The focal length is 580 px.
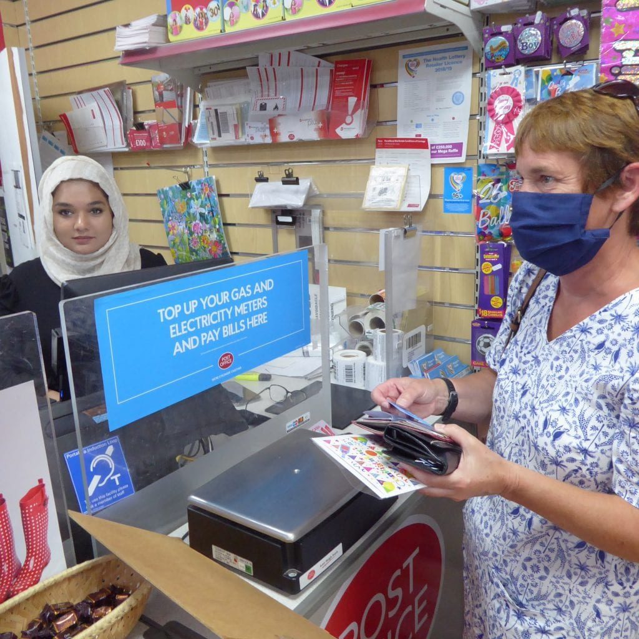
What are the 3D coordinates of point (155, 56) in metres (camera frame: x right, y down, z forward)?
(-0.69, -1.10, 2.41)

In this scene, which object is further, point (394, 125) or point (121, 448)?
point (394, 125)

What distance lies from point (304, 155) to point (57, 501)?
1.95m

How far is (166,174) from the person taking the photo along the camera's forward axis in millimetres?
3271

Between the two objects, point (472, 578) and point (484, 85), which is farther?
point (484, 85)

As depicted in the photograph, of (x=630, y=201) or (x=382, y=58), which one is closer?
(x=630, y=201)

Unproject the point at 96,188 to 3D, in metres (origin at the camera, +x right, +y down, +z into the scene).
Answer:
(-0.92, -0.54, 2.36)

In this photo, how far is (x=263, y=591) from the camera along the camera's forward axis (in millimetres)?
1152

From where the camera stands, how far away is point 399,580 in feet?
5.05

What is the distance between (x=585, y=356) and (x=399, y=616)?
0.92 m

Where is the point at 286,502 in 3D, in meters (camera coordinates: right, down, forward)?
(-0.07, 0.39, 1.22)

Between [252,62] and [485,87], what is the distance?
1144mm

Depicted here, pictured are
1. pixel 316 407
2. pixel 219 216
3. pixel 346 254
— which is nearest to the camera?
pixel 316 407

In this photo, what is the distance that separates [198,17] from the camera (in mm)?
2246

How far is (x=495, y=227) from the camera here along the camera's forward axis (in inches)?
82.0

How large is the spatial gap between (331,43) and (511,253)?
1.15 metres

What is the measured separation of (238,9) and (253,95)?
1.68 ft

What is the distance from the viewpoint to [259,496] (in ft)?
4.05

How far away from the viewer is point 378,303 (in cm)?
224

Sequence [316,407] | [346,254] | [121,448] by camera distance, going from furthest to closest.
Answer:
[346,254], [316,407], [121,448]

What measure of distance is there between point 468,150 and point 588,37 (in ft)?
1.73

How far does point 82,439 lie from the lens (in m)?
1.14

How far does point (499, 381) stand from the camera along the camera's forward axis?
1.29 meters
